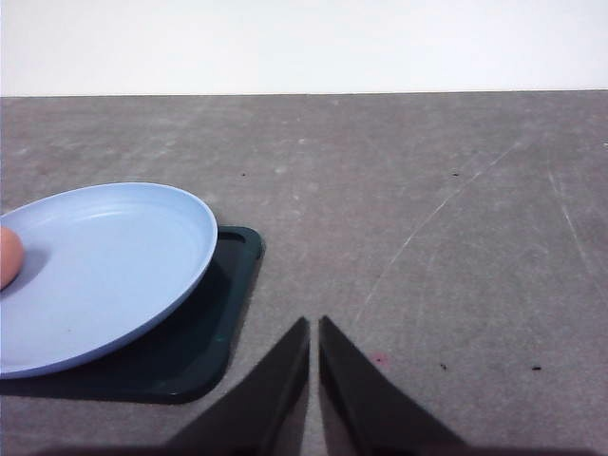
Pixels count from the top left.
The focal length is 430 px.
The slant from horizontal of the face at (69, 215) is 42 deg.
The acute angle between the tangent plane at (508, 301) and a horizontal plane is 0 deg.
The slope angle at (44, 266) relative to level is 4 deg.
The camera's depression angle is 34 deg.
